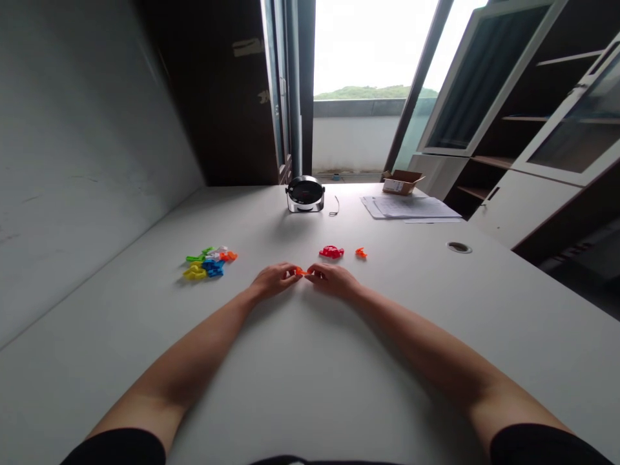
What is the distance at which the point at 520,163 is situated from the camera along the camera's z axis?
140.3 centimetres

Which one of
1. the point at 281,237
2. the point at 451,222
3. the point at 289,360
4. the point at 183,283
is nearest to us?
the point at 289,360

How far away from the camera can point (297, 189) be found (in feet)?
2.477

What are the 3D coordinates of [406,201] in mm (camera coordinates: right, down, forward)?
(437, -191, 948)

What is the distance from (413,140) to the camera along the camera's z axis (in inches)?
76.61

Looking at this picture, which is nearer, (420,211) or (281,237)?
(281,237)

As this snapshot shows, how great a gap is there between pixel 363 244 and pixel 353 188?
0.579 m

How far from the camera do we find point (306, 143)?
76.18 inches

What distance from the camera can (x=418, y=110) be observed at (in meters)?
1.816

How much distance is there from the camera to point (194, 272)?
526mm

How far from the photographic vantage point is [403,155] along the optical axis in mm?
2097

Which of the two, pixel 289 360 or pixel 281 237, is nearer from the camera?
pixel 289 360

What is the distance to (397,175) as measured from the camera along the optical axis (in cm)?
98.7

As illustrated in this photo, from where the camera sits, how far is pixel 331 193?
40.29 inches

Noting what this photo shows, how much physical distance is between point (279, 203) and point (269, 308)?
630mm

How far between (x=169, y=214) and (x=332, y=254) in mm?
716

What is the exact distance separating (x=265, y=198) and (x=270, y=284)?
0.659 metres

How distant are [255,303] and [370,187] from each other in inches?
37.83

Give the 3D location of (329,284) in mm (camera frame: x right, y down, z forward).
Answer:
(42, 155, 459)

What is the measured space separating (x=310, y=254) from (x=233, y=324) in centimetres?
30.8

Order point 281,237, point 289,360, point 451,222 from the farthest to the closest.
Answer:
point 451,222 > point 281,237 > point 289,360

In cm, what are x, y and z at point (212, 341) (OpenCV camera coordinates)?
(-16.5, 24.4, 33.2)
